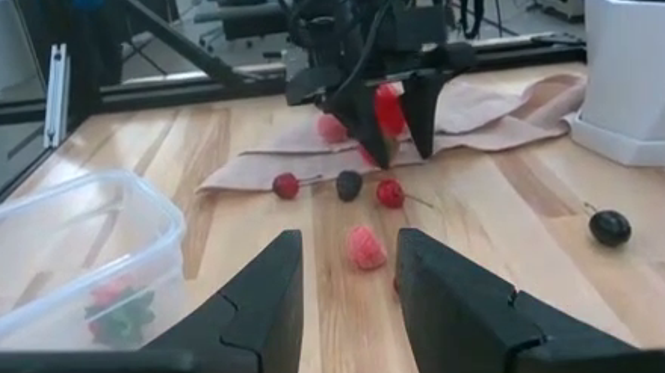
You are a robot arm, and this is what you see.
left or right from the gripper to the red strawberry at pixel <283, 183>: Left.
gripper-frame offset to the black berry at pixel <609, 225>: Right: 20.2 centimeters, down: 10.5 centimeters, forward: 20.6 centimeters.
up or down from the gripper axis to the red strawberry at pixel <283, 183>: Down.
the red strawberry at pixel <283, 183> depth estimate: 44.6 centimeters.
